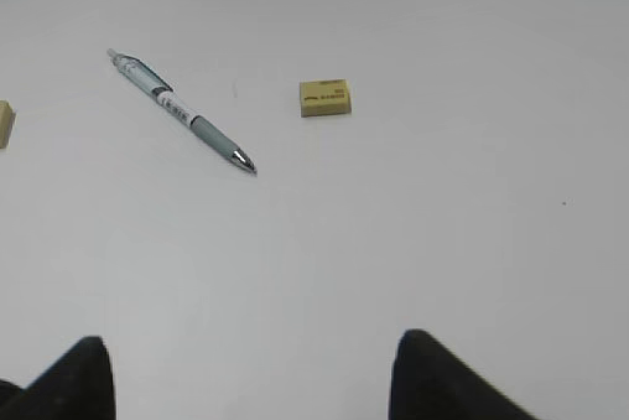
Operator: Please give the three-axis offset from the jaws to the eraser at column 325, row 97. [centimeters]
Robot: Right: 5.3cm, up: 0.0cm, forward: 31.1cm.
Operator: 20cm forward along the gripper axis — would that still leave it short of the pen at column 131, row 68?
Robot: Yes.
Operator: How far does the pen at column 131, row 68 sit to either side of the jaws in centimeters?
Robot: Left: 7.9cm.
